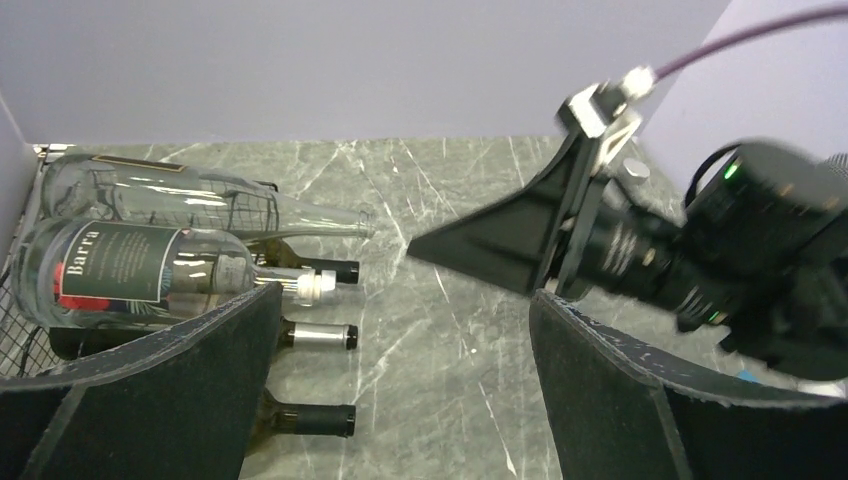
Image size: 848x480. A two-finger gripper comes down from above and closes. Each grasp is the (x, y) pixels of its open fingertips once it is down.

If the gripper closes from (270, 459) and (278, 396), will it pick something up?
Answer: Yes

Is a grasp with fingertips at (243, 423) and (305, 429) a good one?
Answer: No

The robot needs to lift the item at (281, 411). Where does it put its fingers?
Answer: [[308, 450], [313, 402]]

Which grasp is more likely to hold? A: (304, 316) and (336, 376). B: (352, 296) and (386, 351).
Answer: A

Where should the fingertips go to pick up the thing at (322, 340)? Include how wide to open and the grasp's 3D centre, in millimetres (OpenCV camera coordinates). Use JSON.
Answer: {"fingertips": [[311, 370], [335, 321]], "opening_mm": 67, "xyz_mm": [-113, 117, 492]}

